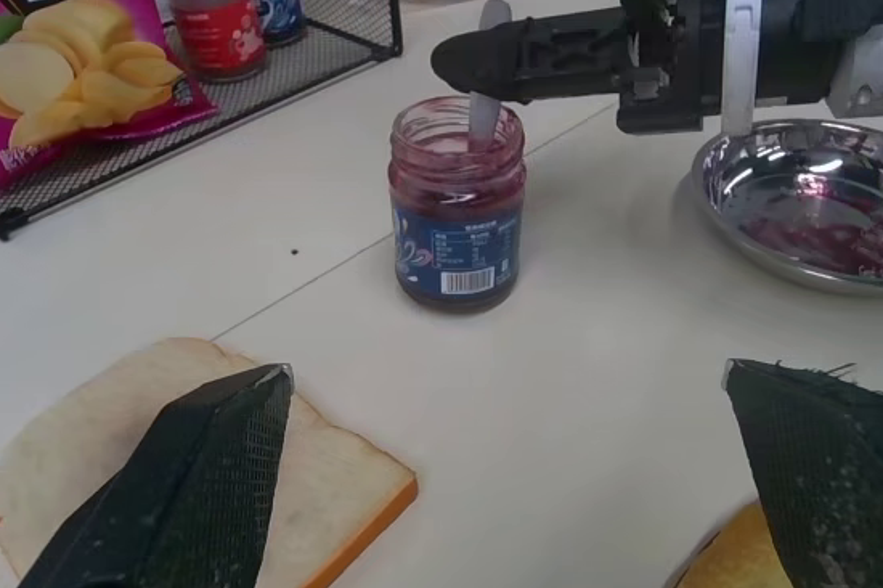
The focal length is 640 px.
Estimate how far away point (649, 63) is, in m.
0.224
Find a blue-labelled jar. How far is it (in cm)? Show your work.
Position in the image: (456, 196)
Edges: (457, 97), (457, 310)
Apparent size = 310 - 97 = 213 px
Physical size ≈ 9.0 cm
Distance from the camera = focal length × physical size / apparent size = 640 × 9.0 / 213 = 27.0 cm
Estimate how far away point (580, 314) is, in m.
0.292
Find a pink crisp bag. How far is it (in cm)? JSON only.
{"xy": [61, 60], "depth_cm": 33.7}
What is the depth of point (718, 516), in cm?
21.9
